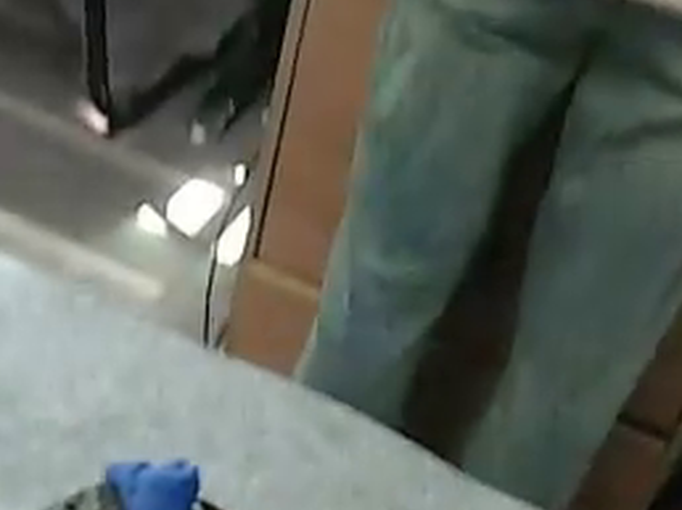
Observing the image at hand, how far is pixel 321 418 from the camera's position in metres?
0.535

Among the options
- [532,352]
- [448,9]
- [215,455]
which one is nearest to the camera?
[215,455]

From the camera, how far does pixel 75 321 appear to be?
21.35 inches

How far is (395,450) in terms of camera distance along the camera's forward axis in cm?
53.2

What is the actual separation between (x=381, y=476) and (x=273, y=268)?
0.827 meters

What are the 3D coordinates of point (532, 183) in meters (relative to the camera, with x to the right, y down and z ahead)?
(0.167, -0.062, 1.088)

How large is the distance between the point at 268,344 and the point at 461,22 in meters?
0.563

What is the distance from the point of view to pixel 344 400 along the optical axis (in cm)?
116.6

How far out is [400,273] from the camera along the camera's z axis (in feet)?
3.492

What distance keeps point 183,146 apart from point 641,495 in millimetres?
878

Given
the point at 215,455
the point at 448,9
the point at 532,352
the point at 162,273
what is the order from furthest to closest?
1. the point at 162,273
2. the point at 532,352
3. the point at 448,9
4. the point at 215,455

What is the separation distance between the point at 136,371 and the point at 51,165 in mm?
1306

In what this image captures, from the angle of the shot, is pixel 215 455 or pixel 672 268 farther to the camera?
pixel 672 268

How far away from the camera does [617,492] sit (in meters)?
1.384

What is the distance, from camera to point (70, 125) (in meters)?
1.850

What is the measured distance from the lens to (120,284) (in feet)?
5.320

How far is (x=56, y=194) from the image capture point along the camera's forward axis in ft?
5.670

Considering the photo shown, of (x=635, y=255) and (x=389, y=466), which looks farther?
(x=635, y=255)

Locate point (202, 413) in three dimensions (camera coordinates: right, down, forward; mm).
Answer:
(-61, 70, 522)

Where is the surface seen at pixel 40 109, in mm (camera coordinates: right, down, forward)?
(-471, -230, 1863)

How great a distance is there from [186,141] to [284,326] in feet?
2.016

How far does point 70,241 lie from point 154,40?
54.0 centimetres
